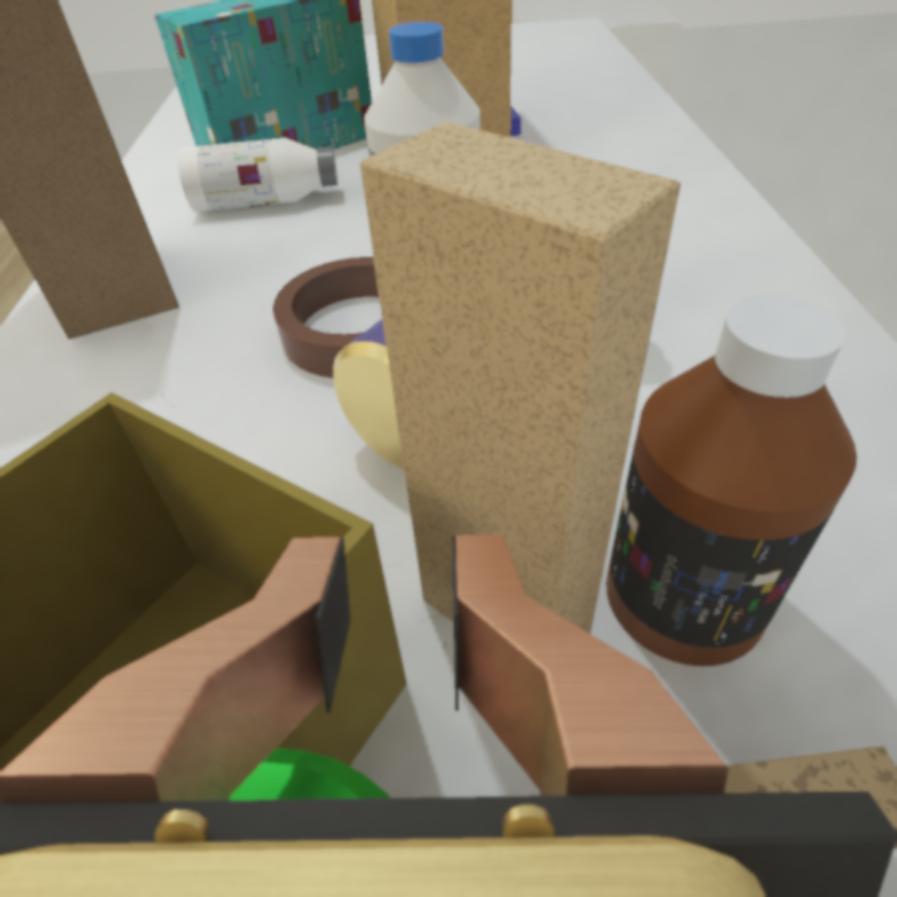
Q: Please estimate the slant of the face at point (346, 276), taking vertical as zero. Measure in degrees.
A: ~1 degree
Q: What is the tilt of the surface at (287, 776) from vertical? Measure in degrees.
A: ~90 degrees
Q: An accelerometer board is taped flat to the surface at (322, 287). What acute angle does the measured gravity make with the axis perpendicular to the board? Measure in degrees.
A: ~90 degrees
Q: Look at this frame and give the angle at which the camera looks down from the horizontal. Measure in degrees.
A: ~45 degrees
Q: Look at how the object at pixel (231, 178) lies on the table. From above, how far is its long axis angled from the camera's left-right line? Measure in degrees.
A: ~7 degrees
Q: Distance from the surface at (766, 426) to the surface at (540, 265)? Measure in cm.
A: ~9.2 cm
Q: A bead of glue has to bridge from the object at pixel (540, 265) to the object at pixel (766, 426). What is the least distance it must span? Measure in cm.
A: ~1.4 cm
